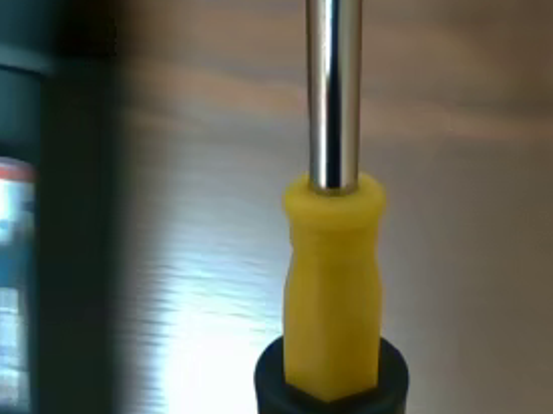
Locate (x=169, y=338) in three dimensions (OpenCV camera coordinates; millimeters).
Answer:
(-44, 56, 278)

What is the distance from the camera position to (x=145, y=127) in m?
0.259

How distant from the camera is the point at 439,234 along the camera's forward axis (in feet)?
0.834

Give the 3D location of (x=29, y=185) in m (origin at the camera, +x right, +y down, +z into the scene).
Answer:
(-0.072, -0.006, 0.196)

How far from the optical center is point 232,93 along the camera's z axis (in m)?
0.252

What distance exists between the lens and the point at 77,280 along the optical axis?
9.40 inches

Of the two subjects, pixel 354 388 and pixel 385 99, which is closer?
pixel 354 388

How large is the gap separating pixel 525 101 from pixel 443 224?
0.056 meters

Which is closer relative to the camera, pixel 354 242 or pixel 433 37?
pixel 354 242

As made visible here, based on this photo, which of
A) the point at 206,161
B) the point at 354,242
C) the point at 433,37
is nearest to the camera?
the point at 354,242

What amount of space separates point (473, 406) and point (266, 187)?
127mm

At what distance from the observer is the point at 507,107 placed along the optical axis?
0.241m

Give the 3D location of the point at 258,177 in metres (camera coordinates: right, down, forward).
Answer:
(-0.006, -0.011, 0.258)

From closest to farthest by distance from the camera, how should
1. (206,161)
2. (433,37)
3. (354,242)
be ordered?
(354,242) < (433,37) < (206,161)

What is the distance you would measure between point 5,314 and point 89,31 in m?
0.121

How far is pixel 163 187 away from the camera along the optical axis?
10.38 inches

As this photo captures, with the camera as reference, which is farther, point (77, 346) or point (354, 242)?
point (77, 346)

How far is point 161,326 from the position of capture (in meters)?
0.277

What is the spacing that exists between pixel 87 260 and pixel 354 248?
19.0 cm

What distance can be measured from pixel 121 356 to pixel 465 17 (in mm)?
196

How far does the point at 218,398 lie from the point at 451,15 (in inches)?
7.19

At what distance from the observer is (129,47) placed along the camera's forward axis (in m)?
0.253

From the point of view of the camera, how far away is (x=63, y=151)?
21.6 centimetres
